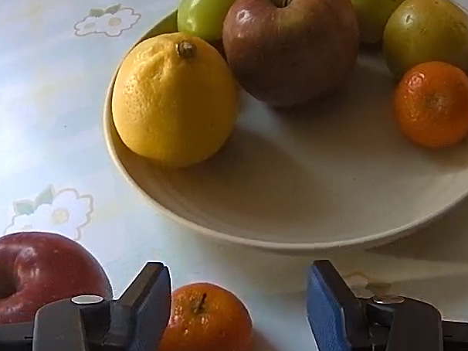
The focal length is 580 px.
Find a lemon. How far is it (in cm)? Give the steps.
Position in the image: (177, 91)
Opposite edges: (152, 160), (198, 38)
Apparent size = sqrt((198 - 152)**2 + (160 - 38)**2) = 130 px
Physical size ~ 5.4 cm
Depth = focal length * physical size / apparent size = 580 * 5.4 / 130 = 24.1 cm
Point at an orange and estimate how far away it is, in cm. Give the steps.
Position in the image: (434, 95)
Opposite edges: (435, 61), (435, 148)
Apparent size = 148 - 61 = 87 px
Physical size ~ 3.8 cm
Depth = focal length * physical size / apparent size = 580 * 3.8 / 87 = 25.3 cm
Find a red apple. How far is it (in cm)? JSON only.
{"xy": [293, 28], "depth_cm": 24.5}
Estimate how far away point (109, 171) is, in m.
0.280
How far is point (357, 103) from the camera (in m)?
0.280
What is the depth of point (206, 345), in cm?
18.4
